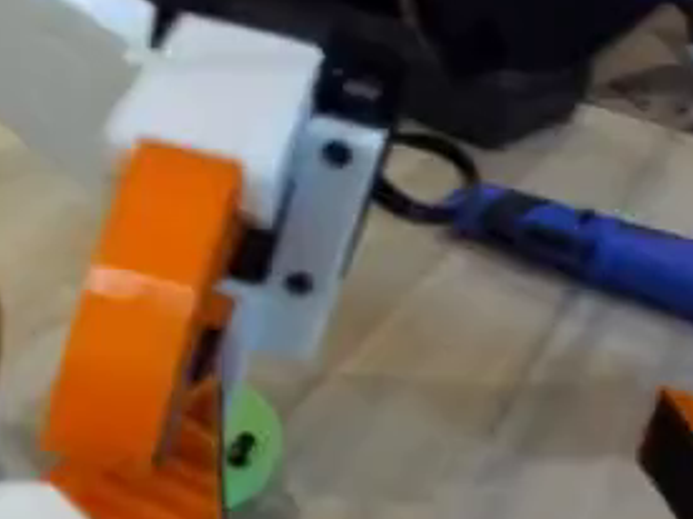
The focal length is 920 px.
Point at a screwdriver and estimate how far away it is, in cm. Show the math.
Position in the image: (653, 268)
Endpoints: (612, 294), (635, 224)
Apparent size = √((635 − 612)² + (294 − 224)²) = 74 px
Real size ≈ 4.5 cm
Distance from the camera = focal length × real size / apparent size = 920 × 4.5 / 74 = 55.9 cm
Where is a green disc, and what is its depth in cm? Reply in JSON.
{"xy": [250, 457], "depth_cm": 39.7}
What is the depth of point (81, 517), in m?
0.119
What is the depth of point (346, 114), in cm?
20.9
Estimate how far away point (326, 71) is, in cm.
20.6
